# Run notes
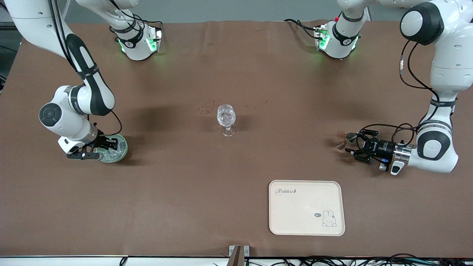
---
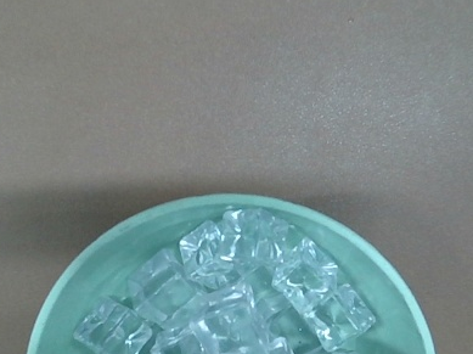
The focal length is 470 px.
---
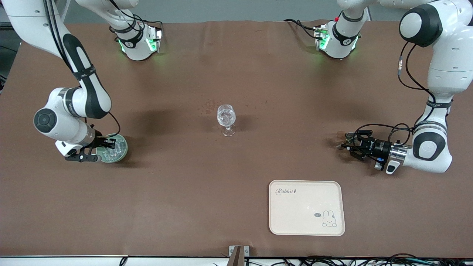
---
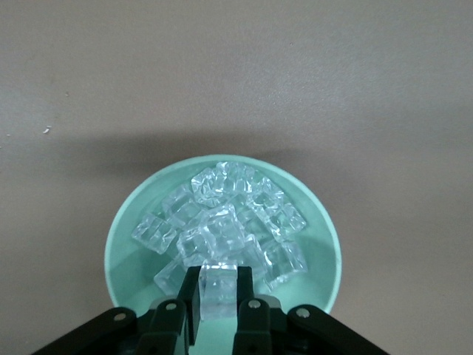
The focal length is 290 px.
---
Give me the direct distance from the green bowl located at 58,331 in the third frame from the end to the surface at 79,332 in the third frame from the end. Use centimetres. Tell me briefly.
My estimate is 0.8 cm.
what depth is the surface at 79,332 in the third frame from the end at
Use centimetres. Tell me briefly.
It's about 16.4 cm away.
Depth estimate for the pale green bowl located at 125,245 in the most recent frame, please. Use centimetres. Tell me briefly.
I'd say 17.4 cm.
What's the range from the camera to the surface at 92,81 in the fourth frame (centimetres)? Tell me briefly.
The depth is 19.3 cm.
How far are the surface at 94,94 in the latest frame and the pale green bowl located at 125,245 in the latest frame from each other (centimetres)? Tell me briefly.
My estimate is 10.5 cm.
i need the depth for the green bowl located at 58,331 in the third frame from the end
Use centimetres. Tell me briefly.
About 15.9 cm from the camera.
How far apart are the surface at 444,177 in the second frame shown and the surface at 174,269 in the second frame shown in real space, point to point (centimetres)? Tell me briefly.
Close to 11.5 cm.
